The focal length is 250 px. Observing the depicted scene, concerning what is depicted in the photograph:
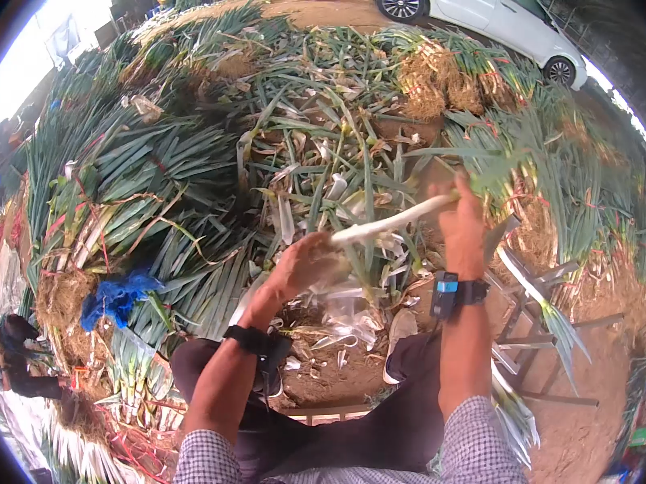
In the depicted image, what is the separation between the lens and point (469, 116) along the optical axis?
1006 millimetres

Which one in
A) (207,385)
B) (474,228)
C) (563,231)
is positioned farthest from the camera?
(563,231)

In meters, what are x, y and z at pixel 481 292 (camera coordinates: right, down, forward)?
(0.239, 0.075, 0.315)

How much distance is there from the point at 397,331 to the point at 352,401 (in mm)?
287

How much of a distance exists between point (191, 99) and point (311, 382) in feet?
4.73

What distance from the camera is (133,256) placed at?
600mm

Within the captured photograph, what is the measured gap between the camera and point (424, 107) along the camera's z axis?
1.15m

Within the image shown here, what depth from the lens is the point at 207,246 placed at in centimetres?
75.2

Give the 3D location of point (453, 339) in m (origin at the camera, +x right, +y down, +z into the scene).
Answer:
(0.196, 0.147, 0.317)

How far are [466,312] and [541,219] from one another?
80.7 centimetres

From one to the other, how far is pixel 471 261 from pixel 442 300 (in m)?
0.08

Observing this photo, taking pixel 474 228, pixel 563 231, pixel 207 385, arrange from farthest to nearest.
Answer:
pixel 563 231, pixel 474 228, pixel 207 385

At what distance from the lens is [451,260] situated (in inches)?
13.88

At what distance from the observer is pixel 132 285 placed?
1.739ft

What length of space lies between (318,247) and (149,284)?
1.647 feet

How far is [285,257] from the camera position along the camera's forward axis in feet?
1.29

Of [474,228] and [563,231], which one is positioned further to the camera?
[563,231]

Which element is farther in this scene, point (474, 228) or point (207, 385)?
point (474, 228)

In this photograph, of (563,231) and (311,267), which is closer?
(311,267)

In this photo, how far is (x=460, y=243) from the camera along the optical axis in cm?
34.4

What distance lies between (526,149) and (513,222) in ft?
1.82

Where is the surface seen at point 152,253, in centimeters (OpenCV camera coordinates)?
(-52.9, 3.1, 64.0)

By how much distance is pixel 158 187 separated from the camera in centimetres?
62.7
